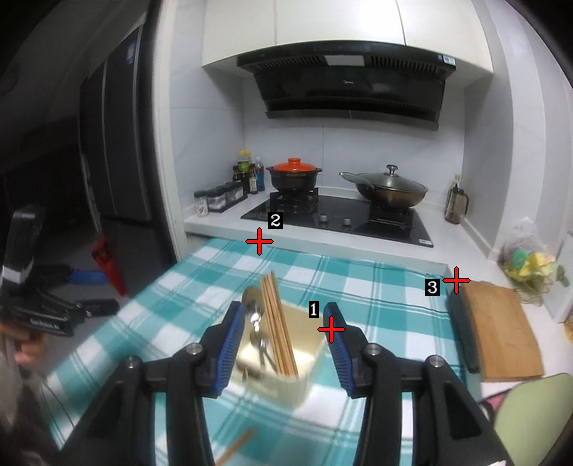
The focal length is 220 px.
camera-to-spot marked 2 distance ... 774 millimeters
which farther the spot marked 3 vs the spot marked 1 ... the spot marked 3
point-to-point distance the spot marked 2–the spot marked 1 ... 684 millimeters
